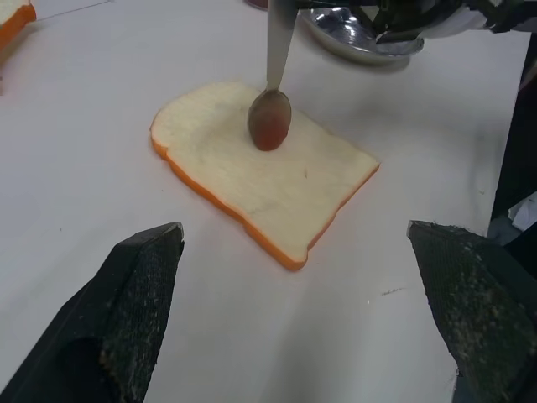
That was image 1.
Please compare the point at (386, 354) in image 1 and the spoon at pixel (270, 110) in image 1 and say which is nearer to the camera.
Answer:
Looks like the point at (386, 354) in image 1.
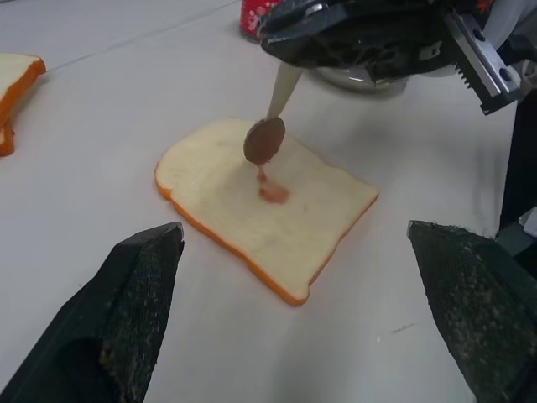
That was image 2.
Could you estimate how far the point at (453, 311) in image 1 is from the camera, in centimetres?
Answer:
About 7.7cm from the camera.
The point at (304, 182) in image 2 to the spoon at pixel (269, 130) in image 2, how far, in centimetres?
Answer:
It comes to 5.3cm.
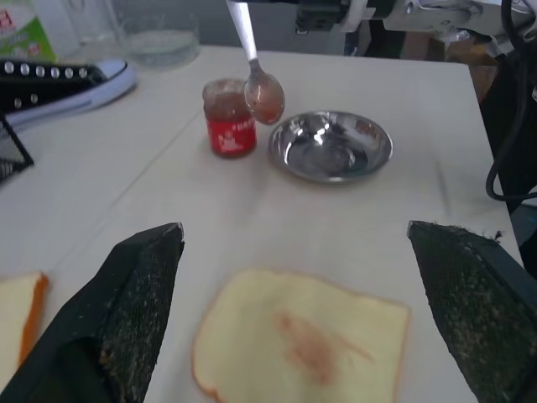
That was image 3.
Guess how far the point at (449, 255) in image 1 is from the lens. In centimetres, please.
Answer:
That's 8.0cm.
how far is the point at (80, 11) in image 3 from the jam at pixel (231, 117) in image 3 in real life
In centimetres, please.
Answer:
Straight line: 44.9cm.
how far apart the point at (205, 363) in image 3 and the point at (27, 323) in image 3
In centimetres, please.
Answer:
Best guess: 13.6cm.
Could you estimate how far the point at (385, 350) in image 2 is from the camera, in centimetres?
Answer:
Its depth is about 17.6cm.
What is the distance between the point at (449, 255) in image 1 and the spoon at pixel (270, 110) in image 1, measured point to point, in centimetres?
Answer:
13.7cm
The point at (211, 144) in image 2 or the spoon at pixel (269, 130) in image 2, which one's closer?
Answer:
The spoon at pixel (269, 130) in image 2, by the look of it.
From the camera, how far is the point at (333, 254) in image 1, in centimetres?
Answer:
The depth is 19.4cm.
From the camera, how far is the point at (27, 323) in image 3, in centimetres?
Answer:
Depth: 24.0cm.
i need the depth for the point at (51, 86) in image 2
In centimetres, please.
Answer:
Close to 28.4cm.
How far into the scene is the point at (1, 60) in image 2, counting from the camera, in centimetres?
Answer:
Depth: 25.8cm.
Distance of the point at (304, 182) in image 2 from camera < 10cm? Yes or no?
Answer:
no
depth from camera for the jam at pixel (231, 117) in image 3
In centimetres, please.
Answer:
Depth: 36.1cm.
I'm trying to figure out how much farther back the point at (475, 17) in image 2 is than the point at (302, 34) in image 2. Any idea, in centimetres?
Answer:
Around 2.2cm, I think.
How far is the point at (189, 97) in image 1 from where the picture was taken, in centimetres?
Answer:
24.0cm from the camera.
